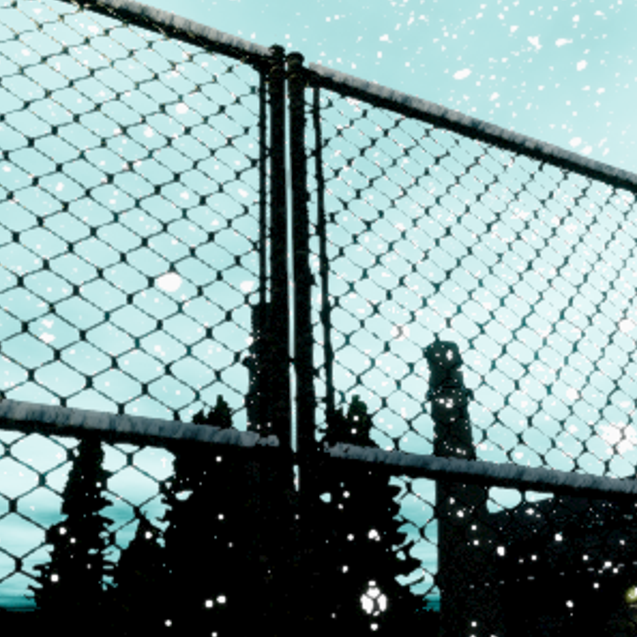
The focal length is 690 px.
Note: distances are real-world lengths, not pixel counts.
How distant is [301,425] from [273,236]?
668 mm

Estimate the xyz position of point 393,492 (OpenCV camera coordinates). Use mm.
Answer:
(3203, 7873, 30963)

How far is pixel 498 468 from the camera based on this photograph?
236 centimetres

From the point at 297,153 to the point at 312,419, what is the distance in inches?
41.0

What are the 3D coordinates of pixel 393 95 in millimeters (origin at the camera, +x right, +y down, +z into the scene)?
(299, -941, 3007)

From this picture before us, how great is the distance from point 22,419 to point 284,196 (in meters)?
1.22

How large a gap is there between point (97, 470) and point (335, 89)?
32.5 metres

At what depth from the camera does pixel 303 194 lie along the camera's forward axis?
2.52 metres

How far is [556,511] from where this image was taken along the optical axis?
77534mm

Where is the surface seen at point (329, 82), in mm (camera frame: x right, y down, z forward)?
(26, -955, 2860)

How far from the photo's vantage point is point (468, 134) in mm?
3157

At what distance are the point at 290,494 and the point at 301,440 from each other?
179 mm

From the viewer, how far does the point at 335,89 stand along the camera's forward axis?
2.88 metres

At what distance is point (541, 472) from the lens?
244 cm

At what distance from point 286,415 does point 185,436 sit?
334 millimetres

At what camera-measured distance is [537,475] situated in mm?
2439

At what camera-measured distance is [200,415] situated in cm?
3511

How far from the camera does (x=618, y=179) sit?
354cm
